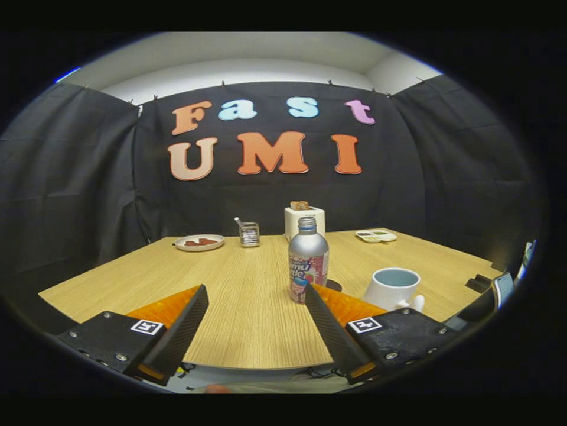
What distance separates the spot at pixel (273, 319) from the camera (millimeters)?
261 mm
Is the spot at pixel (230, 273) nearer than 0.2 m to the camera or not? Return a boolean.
false
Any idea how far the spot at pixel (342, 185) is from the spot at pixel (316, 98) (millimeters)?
577 mm
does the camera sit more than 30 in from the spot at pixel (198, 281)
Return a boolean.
false
